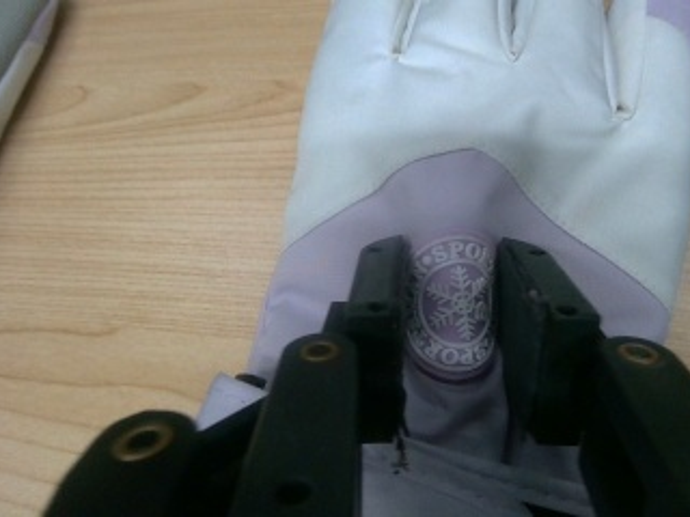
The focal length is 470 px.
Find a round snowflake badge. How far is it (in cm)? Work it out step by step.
Pixel: (451, 309)
Opposite edges: (449, 380), (452, 238)
Span in pixels = sqrt((452 - 449)**2 + (380 - 238)**2) = 142 px
Actual span ~ 3.0 cm
Depth = focal length * actual span / span in pixels = 470 * 3.0 / 142 = 9.9 cm
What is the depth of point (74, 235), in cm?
16.1
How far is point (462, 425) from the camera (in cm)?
8.9
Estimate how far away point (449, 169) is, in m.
0.111
